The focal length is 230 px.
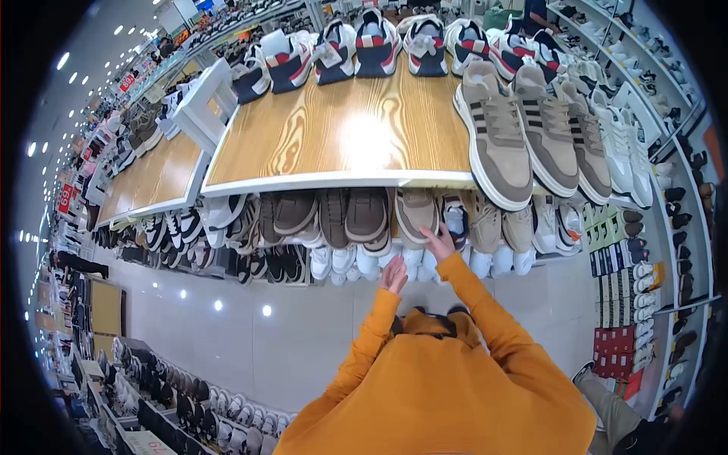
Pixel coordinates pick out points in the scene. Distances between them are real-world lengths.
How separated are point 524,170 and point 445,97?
234 mm

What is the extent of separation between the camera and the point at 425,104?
40.1 cm

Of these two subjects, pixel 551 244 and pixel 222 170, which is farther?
pixel 551 244

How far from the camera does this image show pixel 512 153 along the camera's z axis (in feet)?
0.907

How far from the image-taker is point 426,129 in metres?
0.384

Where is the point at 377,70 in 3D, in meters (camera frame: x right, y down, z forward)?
(0.007, -0.365, 0.415)

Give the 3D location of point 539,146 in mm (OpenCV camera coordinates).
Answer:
(279, -153, 296)

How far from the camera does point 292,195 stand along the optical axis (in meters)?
0.608

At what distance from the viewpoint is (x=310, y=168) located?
39.0cm

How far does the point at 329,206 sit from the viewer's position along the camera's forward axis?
0.611 m

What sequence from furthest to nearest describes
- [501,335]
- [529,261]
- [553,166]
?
[529,261], [501,335], [553,166]

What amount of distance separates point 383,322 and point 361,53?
59.1 cm

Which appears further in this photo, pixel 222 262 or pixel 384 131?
pixel 222 262

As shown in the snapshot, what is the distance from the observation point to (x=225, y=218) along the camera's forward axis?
0.608 meters

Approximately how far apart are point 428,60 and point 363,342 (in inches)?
24.30

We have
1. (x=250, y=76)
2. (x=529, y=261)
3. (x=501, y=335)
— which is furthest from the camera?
(x=529, y=261)

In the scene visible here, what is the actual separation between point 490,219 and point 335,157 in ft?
1.577

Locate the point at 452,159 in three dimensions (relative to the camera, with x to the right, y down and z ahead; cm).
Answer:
(13.3, -13.0, 36.0)

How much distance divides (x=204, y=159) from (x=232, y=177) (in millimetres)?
162

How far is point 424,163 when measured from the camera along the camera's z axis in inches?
14.35

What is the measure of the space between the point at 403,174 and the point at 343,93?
25.5 centimetres

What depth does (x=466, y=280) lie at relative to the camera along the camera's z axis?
48.8cm

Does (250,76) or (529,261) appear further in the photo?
(529,261)
